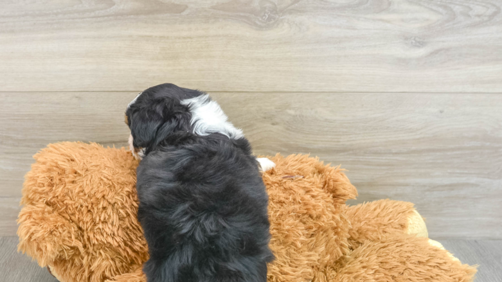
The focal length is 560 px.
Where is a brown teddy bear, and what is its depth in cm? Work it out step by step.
Position in the image: (300, 245)
Opposite edges: (20, 226), (474, 268)
Size in pixels = sqrt((474 - 20)^2 + (268 - 226)^2) = 456 px
True size ≈ 53.7 cm
Distance from the camera = focal length * true size / size in pixels = 560 * 53.7 / 456 = 65.9 cm
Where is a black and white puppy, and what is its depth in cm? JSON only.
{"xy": [197, 215], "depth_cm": 55.9}
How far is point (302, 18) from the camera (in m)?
0.709
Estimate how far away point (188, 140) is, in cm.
59.3
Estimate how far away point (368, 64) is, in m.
0.733
